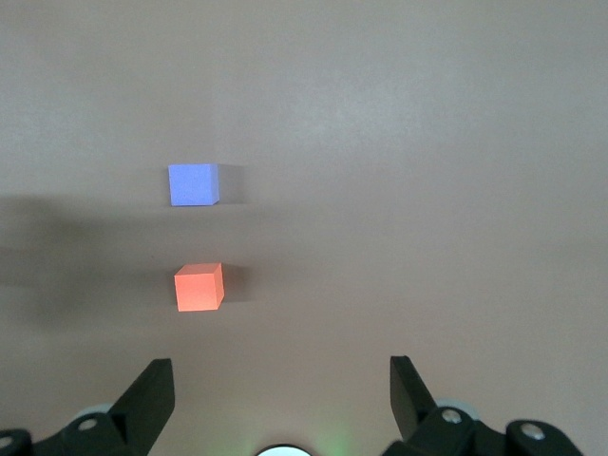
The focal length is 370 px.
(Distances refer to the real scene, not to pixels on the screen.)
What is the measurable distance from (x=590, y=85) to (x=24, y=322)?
1023 millimetres

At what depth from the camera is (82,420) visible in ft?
0.349

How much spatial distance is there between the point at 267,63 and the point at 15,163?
1.412ft

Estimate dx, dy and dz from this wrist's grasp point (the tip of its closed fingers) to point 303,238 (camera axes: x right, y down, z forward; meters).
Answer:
(0.006, -0.044, 0.457)

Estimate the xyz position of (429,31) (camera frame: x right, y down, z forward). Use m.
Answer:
(0.189, -0.302, 0.558)

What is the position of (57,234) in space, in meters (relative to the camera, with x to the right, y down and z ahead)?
(-0.414, 0.008, 0.605)

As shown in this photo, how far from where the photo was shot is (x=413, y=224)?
2.035 feet

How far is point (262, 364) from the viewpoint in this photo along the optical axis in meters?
0.666

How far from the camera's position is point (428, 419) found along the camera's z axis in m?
0.105

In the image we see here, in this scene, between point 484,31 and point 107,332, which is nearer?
point 484,31

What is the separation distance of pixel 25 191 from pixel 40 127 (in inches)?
4.21

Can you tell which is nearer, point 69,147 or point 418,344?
point 69,147

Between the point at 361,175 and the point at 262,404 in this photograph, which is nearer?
the point at 361,175

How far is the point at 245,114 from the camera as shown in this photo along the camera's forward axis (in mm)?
575

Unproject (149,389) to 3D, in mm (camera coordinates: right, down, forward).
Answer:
(-55, 56, 127)

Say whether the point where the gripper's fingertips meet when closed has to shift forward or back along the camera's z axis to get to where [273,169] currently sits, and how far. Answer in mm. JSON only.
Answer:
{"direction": "forward", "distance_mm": 431}

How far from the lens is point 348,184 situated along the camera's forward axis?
0.604 metres

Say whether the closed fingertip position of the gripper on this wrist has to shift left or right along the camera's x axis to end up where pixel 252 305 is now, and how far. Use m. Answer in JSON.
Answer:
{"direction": "left", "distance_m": 0.084}

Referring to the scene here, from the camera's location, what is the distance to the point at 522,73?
57.4 cm

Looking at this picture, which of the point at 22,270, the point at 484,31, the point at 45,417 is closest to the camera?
the point at 484,31

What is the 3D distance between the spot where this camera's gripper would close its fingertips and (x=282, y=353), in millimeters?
526

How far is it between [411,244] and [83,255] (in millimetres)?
556

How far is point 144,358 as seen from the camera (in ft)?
2.151

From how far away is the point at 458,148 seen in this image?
23.47 inches

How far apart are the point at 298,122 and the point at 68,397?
25.25 inches

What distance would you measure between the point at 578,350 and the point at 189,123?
79.8cm

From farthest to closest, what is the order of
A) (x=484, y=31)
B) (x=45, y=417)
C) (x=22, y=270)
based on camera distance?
(x=45, y=417)
(x=22, y=270)
(x=484, y=31)
